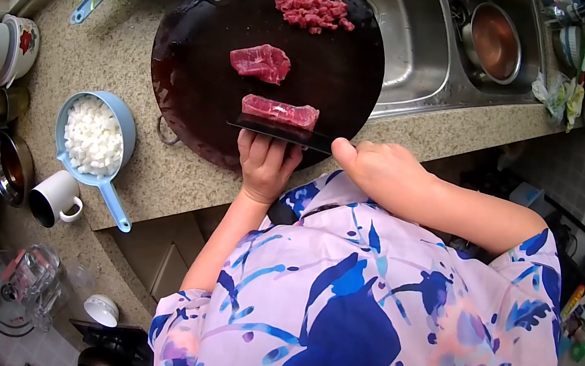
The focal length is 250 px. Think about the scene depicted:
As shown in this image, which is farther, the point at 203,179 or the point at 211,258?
the point at 203,179

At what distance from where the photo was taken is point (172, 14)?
29.8 centimetres

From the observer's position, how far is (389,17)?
519mm

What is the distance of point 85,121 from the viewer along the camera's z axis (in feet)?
1.045

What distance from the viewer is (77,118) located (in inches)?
12.44

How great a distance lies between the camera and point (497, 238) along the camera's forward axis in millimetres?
221

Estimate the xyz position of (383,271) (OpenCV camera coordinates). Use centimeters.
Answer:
(7.5, 7.3, 19.2)

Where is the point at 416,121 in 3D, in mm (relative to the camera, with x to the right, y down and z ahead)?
(248, -122, 453)

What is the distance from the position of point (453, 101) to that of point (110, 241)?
0.923 metres

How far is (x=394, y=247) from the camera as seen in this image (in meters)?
0.209

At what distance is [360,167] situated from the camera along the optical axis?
0.283 meters

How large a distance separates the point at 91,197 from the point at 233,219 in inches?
14.81

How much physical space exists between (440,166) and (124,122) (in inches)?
90.49

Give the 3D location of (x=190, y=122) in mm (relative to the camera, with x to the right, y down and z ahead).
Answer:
(-162, -96, 374)

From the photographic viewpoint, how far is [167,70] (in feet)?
1.094

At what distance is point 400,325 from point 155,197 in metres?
0.481

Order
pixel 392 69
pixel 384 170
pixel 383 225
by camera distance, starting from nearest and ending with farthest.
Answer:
pixel 383 225 < pixel 384 170 < pixel 392 69

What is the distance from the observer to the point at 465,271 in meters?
0.225

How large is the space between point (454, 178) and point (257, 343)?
220.9 centimetres

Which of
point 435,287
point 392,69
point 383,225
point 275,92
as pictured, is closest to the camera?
point 435,287

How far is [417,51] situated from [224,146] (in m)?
0.542

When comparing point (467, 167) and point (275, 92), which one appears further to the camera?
point (467, 167)
